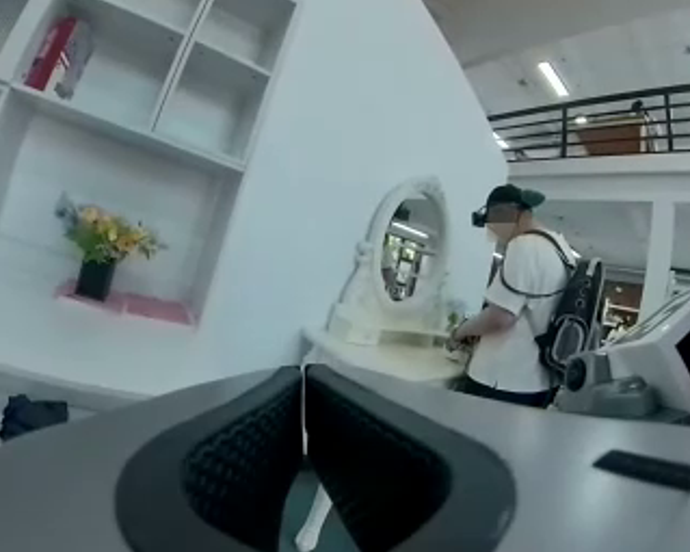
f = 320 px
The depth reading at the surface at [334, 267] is 147.3 cm.
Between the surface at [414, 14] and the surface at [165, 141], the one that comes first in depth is the surface at [165, 141].
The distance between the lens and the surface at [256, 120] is 87.9 cm.
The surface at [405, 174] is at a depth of 163.4 cm.
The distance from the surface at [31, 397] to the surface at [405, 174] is 166.9 cm.
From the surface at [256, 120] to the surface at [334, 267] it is 76.3 cm.
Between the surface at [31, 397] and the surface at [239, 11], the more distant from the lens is the surface at [239, 11].
